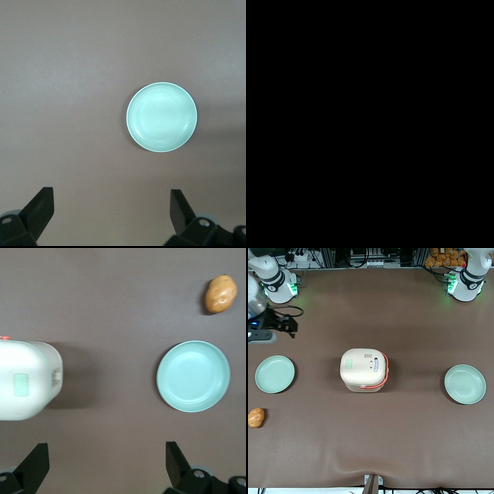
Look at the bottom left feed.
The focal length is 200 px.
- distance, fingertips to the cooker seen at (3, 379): 30.7 cm
